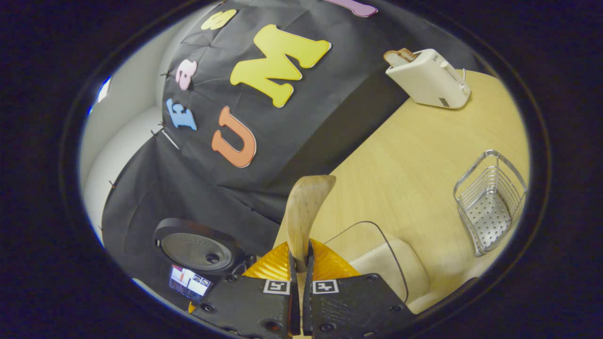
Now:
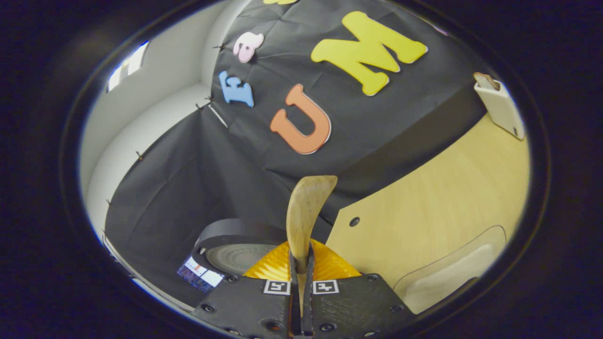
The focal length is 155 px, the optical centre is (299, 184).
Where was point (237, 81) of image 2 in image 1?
[181, 107]
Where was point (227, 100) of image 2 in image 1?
[176, 126]
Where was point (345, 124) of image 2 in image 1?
[266, 136]
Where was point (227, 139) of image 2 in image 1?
[180, 161]
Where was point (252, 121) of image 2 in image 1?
[197, 143]
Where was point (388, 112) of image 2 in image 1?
[300, 118]
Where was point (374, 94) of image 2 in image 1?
[283, 105]
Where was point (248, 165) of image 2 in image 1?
[200, 183]
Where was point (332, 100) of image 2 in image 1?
[252, 117]
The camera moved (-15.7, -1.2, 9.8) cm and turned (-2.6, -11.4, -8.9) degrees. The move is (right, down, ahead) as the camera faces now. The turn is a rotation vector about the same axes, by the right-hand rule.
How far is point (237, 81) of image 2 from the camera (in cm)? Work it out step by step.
Match in image 1: (181, 107)
Lens distortion: too large to triangulate
Estimated depth: about 59.9 cm
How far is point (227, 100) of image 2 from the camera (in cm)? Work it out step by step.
Match in image 1: (176, 126)
Lens distortion: too large to triangulate
Estimated depth: about 73.7 cm
